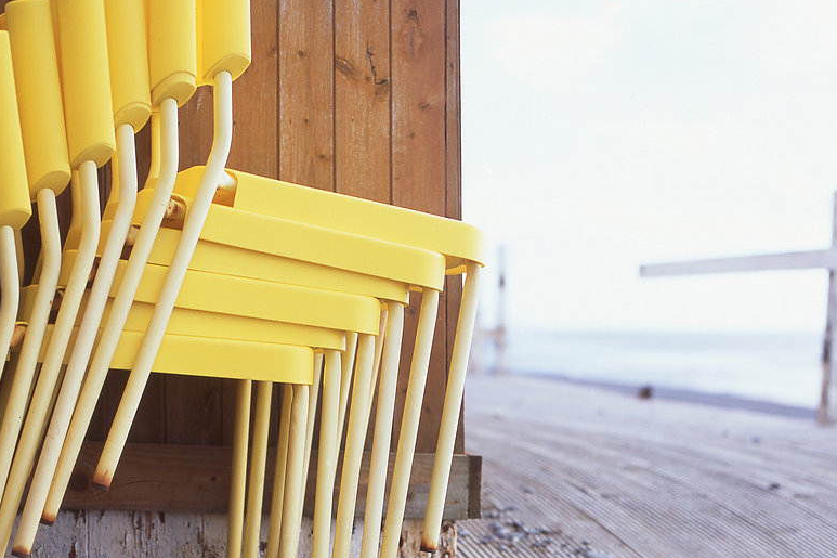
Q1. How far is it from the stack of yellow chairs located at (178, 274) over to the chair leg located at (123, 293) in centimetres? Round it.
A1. I'd say 8 centimetres.

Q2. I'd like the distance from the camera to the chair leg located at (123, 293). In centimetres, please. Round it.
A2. Approximately 191 centimetres.

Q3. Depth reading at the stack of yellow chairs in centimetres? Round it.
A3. Maybe 192 centimetres.

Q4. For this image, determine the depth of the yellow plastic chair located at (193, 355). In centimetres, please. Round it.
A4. It's 200 centimetres away.

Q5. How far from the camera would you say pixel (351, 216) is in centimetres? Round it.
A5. The camera is 206 centimetres from pixel (351, 216).

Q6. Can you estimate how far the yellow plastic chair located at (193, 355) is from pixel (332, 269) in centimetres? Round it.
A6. Just about 24 centimetres.

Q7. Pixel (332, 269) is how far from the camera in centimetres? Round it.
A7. I'd estimate 205 centimetres.

